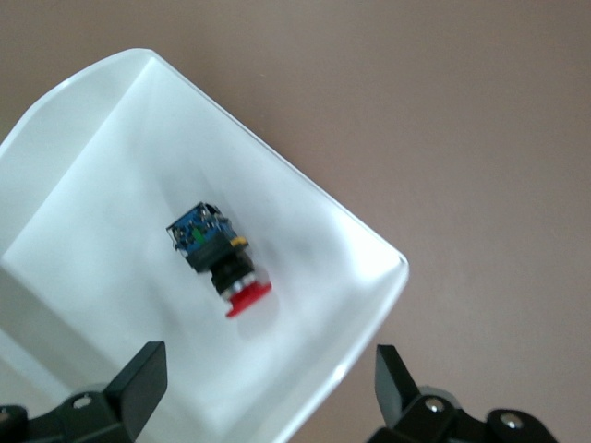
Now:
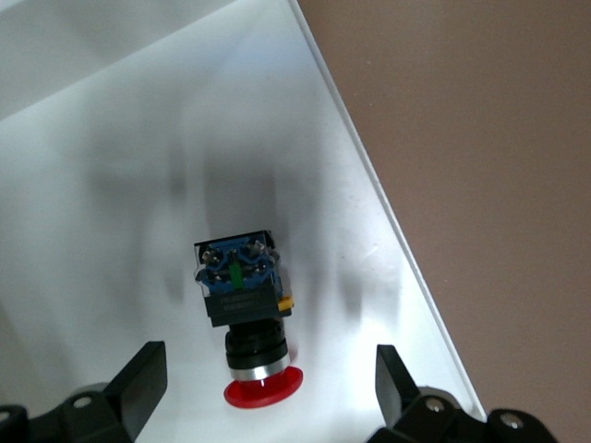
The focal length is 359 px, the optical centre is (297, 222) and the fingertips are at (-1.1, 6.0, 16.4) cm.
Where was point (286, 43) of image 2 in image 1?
[176, 92]
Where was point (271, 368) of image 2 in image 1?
[242, 280]
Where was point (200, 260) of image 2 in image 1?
[174, 237]
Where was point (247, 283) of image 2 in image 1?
[206, 238]
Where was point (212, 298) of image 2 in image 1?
[190, 256]
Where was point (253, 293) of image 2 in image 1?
[211, 242]
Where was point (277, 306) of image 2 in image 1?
[230, 243]
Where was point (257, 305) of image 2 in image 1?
[217, 248]
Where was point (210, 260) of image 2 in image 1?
[179, 235]
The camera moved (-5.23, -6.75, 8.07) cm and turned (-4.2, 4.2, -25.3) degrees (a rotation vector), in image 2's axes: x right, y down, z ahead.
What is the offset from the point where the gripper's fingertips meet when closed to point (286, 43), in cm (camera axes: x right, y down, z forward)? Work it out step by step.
Same point in image 1: (176, 92)
Lens distortion: small
Without the rotation = (176, 92) rotated by (4.2, -4.2, 25.3) degrees = (220, 11)
Parallax in x = 220 - 286 = -66 px
Pixels from centre = 220 - 297 = -77 px
Depth = (focal length * move right - pixels from centre * move ahead) / parallax = (359 * (-5.23) - (-77) * 8.07) / (-66) = (-1877.57 - (-621.39)) / (-66) = -1256.18 / (-66) = 19.0 cm
Right of the camera = (x - centre x) * depth / focal length = (286 - 297) * 19.0 / 359 = -0.6 cm
Down from the camera = (y - centre y) * depth / focal length = (43 - 222) * 19.0 / 359 = -9.5 cm
From the fingertips = (right, down, depth) - fingertips = (-0.6, -9.5, 19.0) - (-1.1, 6.0, 16.4) = (0.5, -15.5, 2.6) cm
Between the fingers? no
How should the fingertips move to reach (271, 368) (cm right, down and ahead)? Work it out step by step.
Same point in image 1: (242, 280)
Lens distortion: small
Without the rotation = (242, 280) rotated by (4.2, -4.2, 25.3) degrees = (202, 220)
Parallax in y = 220 - 368 = -148 px
Pixels from centre = 220 - 222 = -2 px
Depth = (focal length * move down - pixels from centre * move ahead) / parallax = (359 * (-6.75) - (-2) * 8.07) / (-148) = (-2423.25 - (-16.14)) / (-148) = -2407.11 / (-148) = 16.3 cm
Right of the camera = (x - centre x) * depth / focal length = (271 - 297) * 16.3 / 359 = -1.2 cm
Down from the camera = (y - centre y) * depth / focal length = (368 - 222) * 16.3 / 359 = 6.6 cm
From the fingertips = (right, down, depth) - fingertips = (-1.2, 6.6, 16.3) - (-1.1, 6.0, 16.4) = (-0.1, 0.6, -0.1) cm
Between the fingers? yes
